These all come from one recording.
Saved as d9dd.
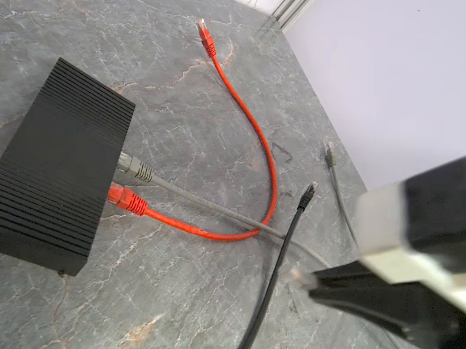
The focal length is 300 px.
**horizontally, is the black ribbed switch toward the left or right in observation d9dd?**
Left.

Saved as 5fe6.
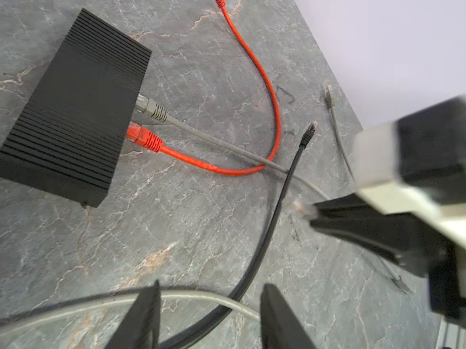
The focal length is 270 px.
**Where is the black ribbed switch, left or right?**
Left.

